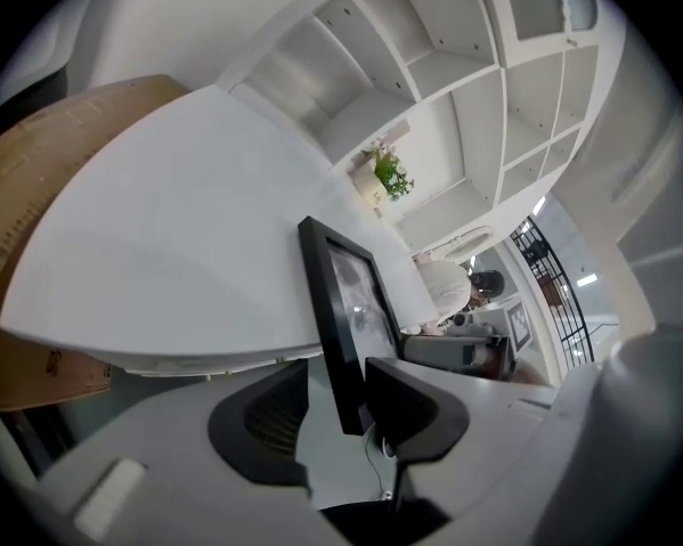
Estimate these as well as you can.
Estimate how far from the lens the spot at pixel (273, 217) is.
1: 13.5 cm
2: 6.2 cm
1
Estimate how far from the lens the spot at pixel (265, 234) is.
1: 7.8 cm
2: 12.0 cm
2
Estimate how far from the lens the spot at pixel (241, 323) is.
1: 5.0 cm
2: 7.8 cm
2
Estimate how far from the lens the spot at pixel (258, 208) is.
1: 21.8 cm
2: 12.5 cm
3: 7.2 cm
2
Estimate how far from the lens the spot at pixel (227, 201) is.
1: 14.6 cm
2: 10.3 cm
2
Estimate how far from the lens the spot at pixel (274, 204) is.
1: 8.2 cm
2: 2.6 cm
3: 14.4 cm
4: 4.7 cm
3
